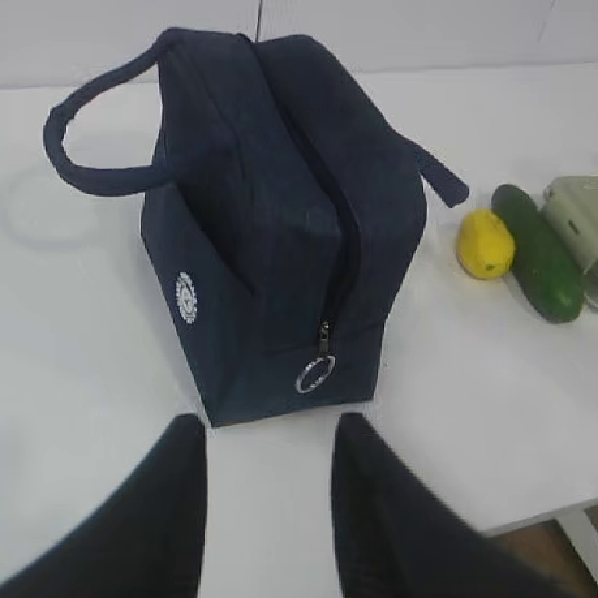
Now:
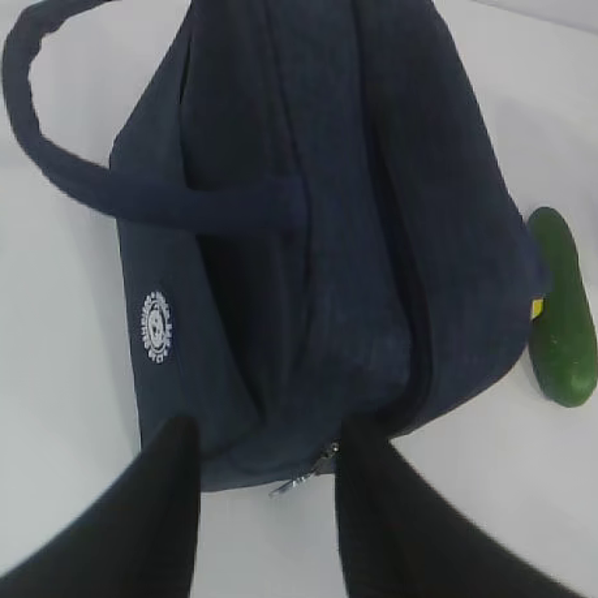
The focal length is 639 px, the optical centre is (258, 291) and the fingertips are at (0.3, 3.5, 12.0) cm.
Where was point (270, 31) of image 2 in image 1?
[195, 63]
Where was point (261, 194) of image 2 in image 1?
[203, 136]
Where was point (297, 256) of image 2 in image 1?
[235, 163]
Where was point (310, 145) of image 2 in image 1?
[230, 108]
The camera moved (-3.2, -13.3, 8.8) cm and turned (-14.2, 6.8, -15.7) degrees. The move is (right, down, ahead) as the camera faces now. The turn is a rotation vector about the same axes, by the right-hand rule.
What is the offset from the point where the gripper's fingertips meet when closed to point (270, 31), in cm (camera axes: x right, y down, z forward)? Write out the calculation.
Same point in image 1: (195, 63)
Lens distortion: small
With the camera's turn undone = (195, 63) rotated by (14.2, -6.8, 15.7) degrees = (202, -162)
Parallax in y = -162 - 31 = -193 px
Pixels from centre = -162 - 291 = -453 px
Depth = (focal length * move down - pixels from centre * move ahead) / parallax = (639 * (-13.3) - (-453) * 8.8) / (-193) = (-8498.7 - (-3986.4)) / (-193) = -4512.3 / (-193) = 23.4 cm
Right of the camera = (x - centre x) * depth / focal length = (270 - 258) * 23.4 / 639 = 0.4 cm
Down from the camera = (y - centre y) * depth / focal length = (31 - 291) * 23.4 / 639 = -9.5 cm
From the fingertips = (right, down, depth) - fingertips = (0.4, -9.5, 23.4) - (0.3, 3.5, 12.0) = (0.1, -13.0, 11.4) cm
If I closed now, would that point be between the fingertips? no
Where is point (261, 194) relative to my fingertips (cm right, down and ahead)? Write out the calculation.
Same point in image 1: (203, 136)
Lens distortion: small
With the camera's turn undone = (203, 136) rotated by (14.2, -6.8, 15.7) degrees = (189, -70)
Parallax in y = -70 - 194 = -264 px
Pixels from centre = -70 - 291 = -361 px
Depth = (focal length * move down - pixels from centre * move ahead) / parallax = (639 * (-13.3) - (-361) * 8.8) / (-264) = (-8498.7 - (-3176.8)) / (-264) = -5321.9 / (-264) = 20.2 cm
Right of the camera = (x - centre x) * depth / focal length = (261 - 258) * 20.2 / 639 = 0.1 cm
Down from the camera = (y - centre y) * depth / focal length = (194 - 291) * 20.2 / 639 = -3.1 cm
From the fingertips = (right, down, depth) - fingertips = (0.1, -3.1, 20.2) - (0.3, 3.5, 12.0) = (-0.2, -6.6, 8.2) cm
If I closed now, would that point be between the fingertips? no
